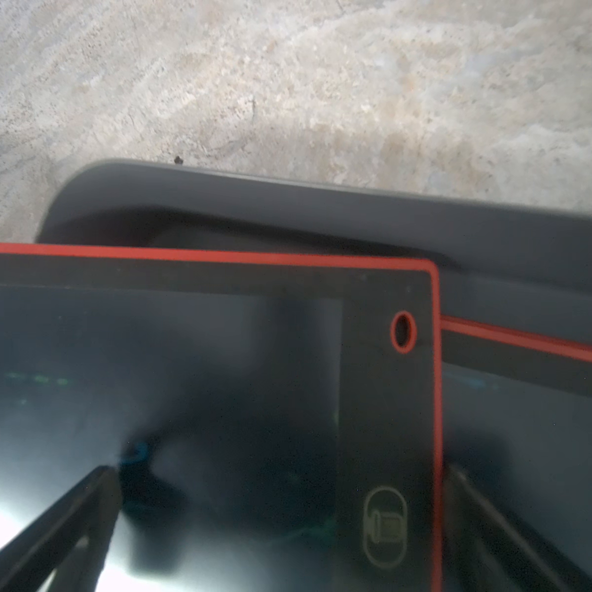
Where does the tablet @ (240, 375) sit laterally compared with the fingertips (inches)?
left: 0.5 inches
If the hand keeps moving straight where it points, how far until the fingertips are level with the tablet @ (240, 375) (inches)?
about 0.6 inches
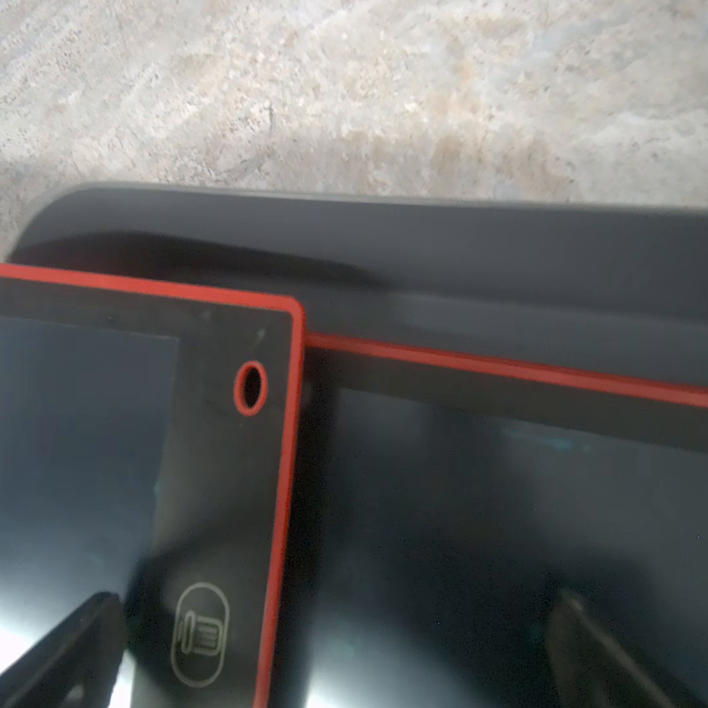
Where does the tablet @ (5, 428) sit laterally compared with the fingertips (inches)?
left: 3.1 inches
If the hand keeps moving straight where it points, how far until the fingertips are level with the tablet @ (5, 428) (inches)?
about 0.9 inches
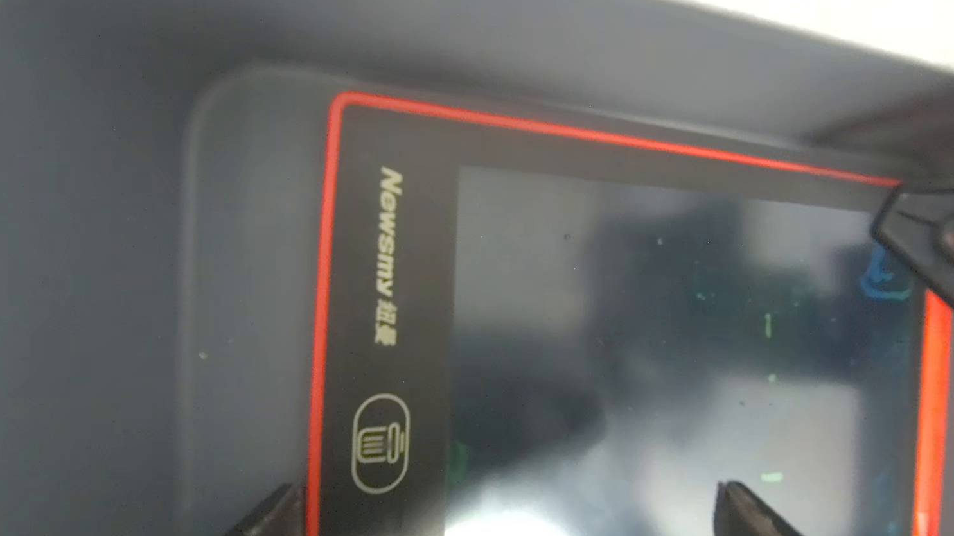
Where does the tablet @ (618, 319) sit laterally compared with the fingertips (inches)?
right: 1.3 inches
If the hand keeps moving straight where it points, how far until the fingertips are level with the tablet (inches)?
about 2.0 inches
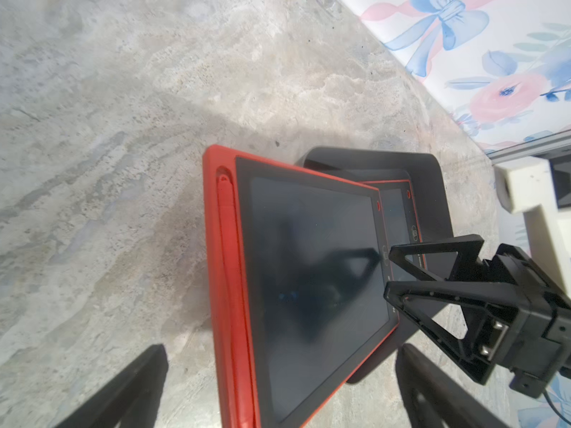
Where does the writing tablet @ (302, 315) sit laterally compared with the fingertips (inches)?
right: 0.4 inches
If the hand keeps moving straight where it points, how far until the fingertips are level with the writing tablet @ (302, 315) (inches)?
about 1.3 inches
